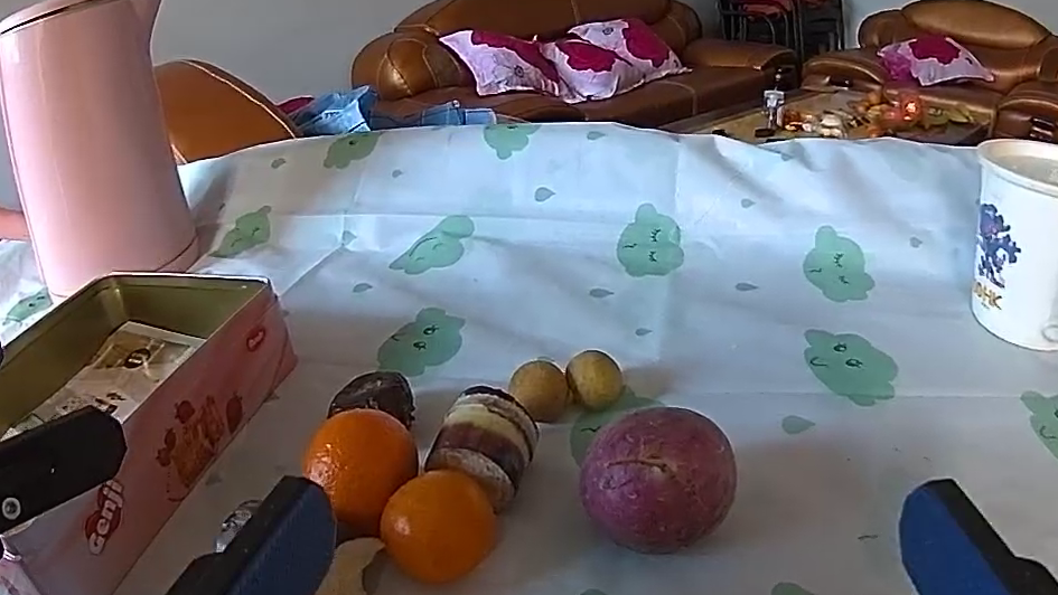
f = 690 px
Pulled directly away from the camera, would the purple round fruit at x=659, y=477 lead the way ahead of the pink kettle at x=93, y=164?
Answer:
No
If you swept your eyes up from the bottom edge of the picture, which of the purple round fruit at x=659, y=477 or the white mug at x=1051, y=205 would you come to first?
Answer:
The purple round fruit
After rotating the picture a whole turn, is the white mug at x=1051, y=205 on the left or right of the purple round fruit at x=659, y=477?
Answer:
Right
Sweeping upward from the bottom border of the picture, would the white mug at x=1051, y=205 be reached after the purple round fruit at x=659, y=477?
Answer:
Yes
For an observer opposite the camera and looking at it, does the purple round fruit at x=659, y=477 appear to the left of the pink kettle at x=93, y=164?
Answer:
Yes
Would shifting the pink kettle at x=93, y=164 a little to the left in the picture bring it closer to the white mug at x=1051, y=205 there?
Answer:
No
